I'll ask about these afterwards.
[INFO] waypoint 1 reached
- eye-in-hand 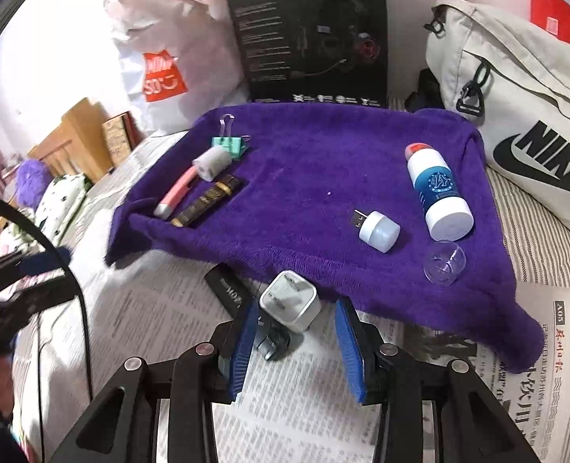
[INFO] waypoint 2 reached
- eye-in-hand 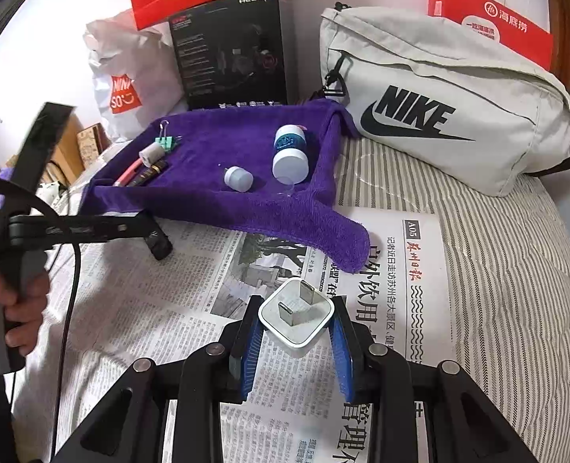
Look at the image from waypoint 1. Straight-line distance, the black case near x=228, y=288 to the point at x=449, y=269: 15.6cm.
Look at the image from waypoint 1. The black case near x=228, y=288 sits 16.1cm from the camera.
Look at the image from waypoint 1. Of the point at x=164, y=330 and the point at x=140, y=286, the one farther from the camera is the point at x=140, y=286.
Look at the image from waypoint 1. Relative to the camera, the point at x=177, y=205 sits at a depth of 24.0cm.
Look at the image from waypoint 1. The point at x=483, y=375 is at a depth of 9.6cm.
